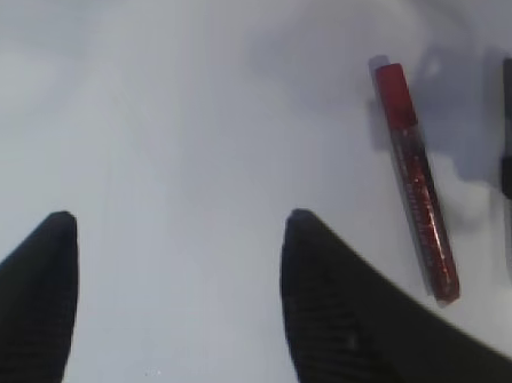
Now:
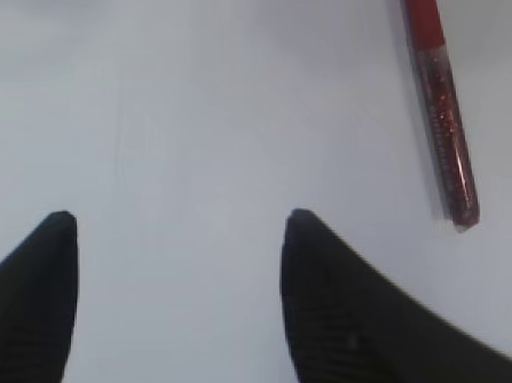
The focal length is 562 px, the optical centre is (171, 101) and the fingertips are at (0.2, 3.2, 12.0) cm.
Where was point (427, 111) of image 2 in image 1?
[404, 189]
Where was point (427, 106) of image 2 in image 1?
[404, 184]
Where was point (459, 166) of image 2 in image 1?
[438, 242]
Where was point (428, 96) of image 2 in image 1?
[404, 174]
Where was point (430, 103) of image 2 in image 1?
[406, 180]
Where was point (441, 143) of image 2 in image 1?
[419, 219]
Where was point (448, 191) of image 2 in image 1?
[428, 266]
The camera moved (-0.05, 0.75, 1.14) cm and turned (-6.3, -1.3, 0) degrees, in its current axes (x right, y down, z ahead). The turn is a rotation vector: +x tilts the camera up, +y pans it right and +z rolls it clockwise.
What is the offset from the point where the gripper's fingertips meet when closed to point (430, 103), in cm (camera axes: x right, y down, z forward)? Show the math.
In image 1: (406, 180)
Lens distortion: small
Without the rotation = (406, 180) rotated by (6.3, 1.3, 0) degrees = (419, 118)
Parallax in y = 118 - 103 = 15 px
Pixels from centre = 118 - 101 = 17 px
Depth = (focal length × move down - pixels from centre × move ahead) / parallax = (562 × 0.75 - 17 × 1.14) / 15 = (421.5 - 19.38) / 15 = 402.12 / 15 = 26.8 cm
Right of the camera = (x - centre x) × depth / focal length = (430 - 171) × 26.8 / 562 = 12.4 cm
Down from the camera = (y - centre y) × depth / focal length = (103 - 101) × 26.8 / 562 = 0.1 cm
From the fingertips = (right, down, depth) - fingertips = (12.4, 0.1, 26.8) - (0.2, 3.2, 12.0) = (12.2, -3.1, 14.8) cm
Between the fingers? no
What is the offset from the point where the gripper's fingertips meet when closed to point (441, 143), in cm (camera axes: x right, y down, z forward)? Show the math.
In image 1: (419, 219)
Lens distortion: small, but the parallax is too slight for a reliable depth
Depth by eye ≈ 27.9 cm
Right of the camera = (x - centre x) × depth / focal length = (441 - 171) × 27.9 / 562 = 13.4 cm
Down from the camera = (y - centre y) × depth / focal length = (143 - 101) × 27.9 / 562 = 2.1 cm
From the fingertips = (right, down, depth) - fingertips = (13.4, 2.1, 27.9) - (0.2, 3.2, 12.0) = (13.2, -1.1, 15.9) cm
Between the fingers? no
